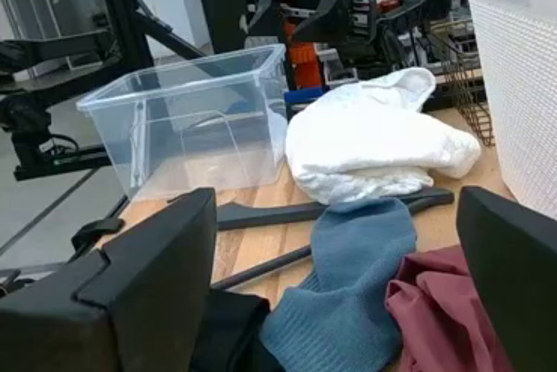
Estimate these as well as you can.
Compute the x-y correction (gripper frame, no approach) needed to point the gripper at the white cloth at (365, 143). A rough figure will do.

right 7 centimetres and down 15 centimetres

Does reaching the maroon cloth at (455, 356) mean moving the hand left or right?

right

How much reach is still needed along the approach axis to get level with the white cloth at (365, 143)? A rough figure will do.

38 centimetres

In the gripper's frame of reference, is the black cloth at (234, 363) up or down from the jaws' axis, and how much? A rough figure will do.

down 20 centimetres

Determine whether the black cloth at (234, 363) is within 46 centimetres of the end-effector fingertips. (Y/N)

Y

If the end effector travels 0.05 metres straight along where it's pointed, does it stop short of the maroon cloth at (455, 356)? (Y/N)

Y

